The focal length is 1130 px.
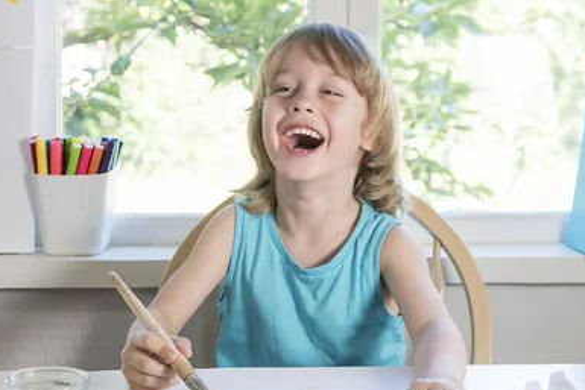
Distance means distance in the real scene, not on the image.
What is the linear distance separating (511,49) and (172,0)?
0.64 m

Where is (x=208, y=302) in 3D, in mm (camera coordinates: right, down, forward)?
(-136, 176, 1841)

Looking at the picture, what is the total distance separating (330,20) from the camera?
6.72 ft

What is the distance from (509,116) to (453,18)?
8.4 inches

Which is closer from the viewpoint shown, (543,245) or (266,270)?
(266,270)

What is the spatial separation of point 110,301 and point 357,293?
0.57 metres

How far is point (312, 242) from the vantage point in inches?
63.6

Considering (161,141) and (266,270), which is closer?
(266,270)

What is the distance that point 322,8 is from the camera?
80.5 inches

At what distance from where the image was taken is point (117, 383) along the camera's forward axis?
1241mm

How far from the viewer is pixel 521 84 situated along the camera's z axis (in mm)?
2127

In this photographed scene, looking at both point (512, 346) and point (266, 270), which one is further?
point (512, 346)

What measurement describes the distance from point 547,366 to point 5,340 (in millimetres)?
1021

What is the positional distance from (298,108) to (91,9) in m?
0.69

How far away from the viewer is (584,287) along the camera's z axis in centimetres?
199

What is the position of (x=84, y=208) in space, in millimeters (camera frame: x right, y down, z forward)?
(-357, 23, 1927)

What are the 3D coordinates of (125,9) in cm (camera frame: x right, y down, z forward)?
(-31, -34, 206)

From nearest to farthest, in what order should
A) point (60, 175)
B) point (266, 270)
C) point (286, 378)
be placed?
point (286, 378)
point (266, 270)
point (60, 175)

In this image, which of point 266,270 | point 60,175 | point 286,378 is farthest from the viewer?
point 60,175

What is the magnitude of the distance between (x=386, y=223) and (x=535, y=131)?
2.12ft

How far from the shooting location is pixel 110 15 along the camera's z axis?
206 cm

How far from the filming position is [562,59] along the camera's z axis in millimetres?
2123

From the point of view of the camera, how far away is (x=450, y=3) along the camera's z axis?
6.89 feet
